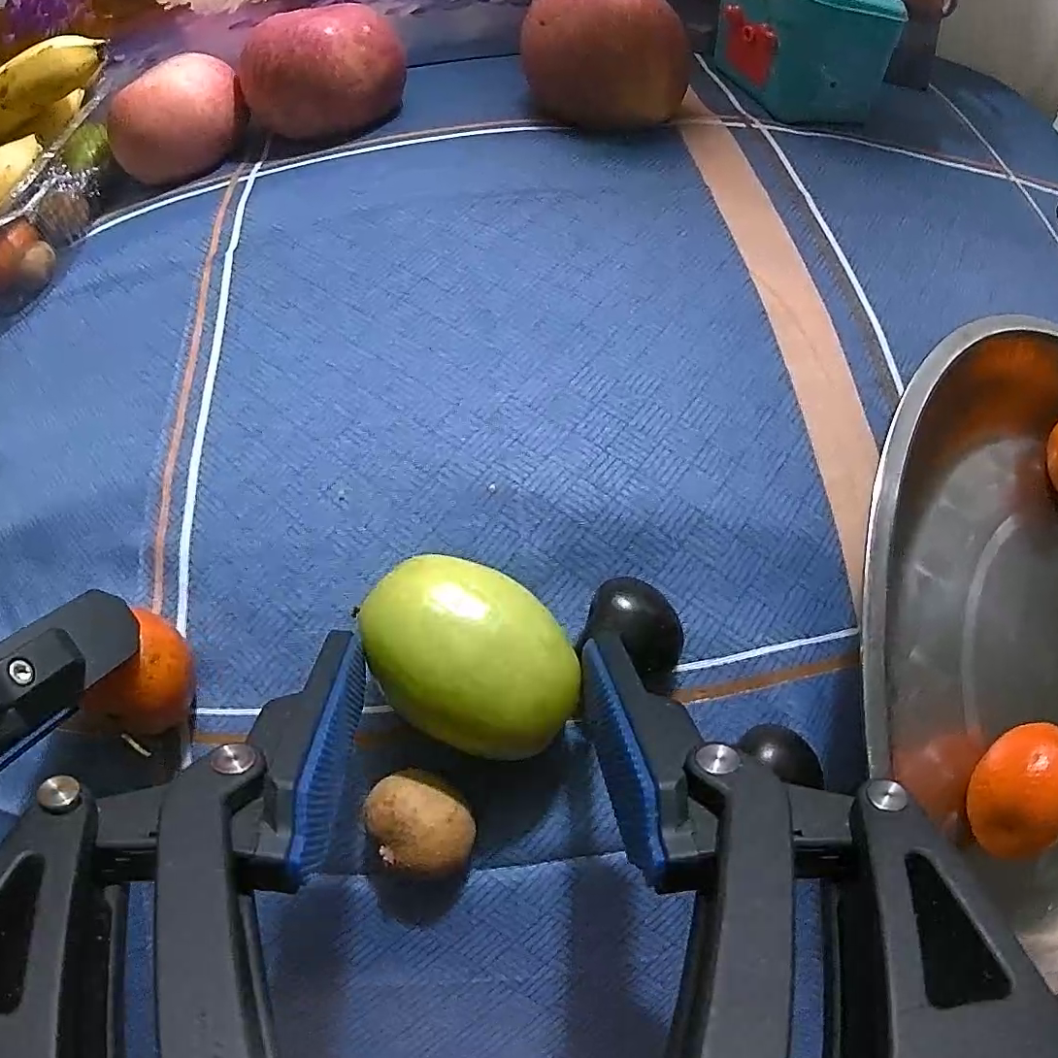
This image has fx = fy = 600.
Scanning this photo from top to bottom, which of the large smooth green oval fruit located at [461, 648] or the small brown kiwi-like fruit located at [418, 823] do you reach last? The small brown kiwi-like fruit
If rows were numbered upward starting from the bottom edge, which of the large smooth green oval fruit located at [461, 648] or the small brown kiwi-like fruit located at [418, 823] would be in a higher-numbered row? The large smooth green oval fruit
